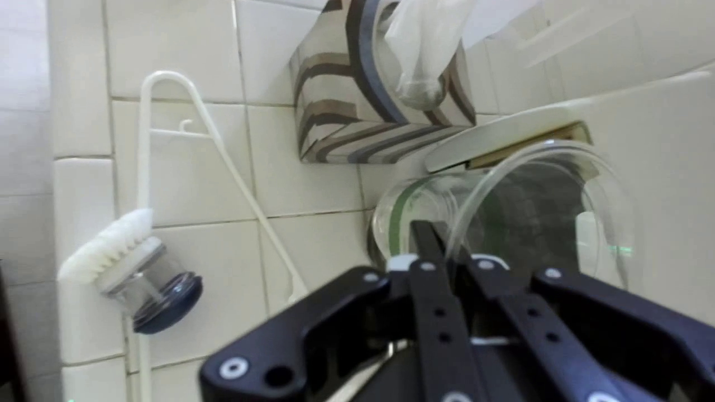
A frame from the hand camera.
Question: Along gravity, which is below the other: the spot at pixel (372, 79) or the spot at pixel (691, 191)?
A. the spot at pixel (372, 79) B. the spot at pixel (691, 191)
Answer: A

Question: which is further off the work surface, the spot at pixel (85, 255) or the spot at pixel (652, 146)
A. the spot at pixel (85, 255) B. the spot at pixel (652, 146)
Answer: B

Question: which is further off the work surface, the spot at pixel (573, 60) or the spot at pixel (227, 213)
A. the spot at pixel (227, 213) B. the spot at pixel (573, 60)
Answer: B

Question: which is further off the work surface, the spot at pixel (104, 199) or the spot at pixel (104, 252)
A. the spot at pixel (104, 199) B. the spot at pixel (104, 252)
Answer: B

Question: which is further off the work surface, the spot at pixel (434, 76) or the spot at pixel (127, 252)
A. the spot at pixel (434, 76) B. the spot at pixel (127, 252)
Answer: A

